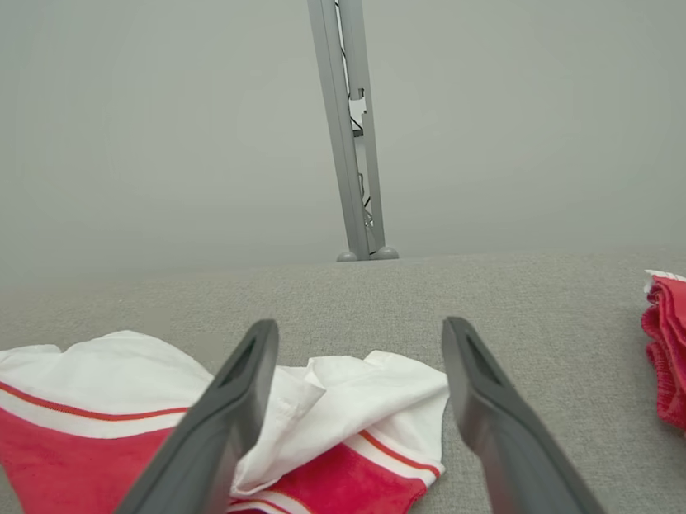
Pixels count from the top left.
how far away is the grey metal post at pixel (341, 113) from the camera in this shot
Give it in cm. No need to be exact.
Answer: 65 cm
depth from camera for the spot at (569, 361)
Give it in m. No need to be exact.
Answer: 0.25 m
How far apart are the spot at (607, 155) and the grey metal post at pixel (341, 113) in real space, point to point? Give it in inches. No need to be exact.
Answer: 16 in
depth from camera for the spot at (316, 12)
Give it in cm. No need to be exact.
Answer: 59 cm
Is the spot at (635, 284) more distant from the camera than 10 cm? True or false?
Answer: true
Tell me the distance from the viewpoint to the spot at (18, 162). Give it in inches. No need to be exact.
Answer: 30 in
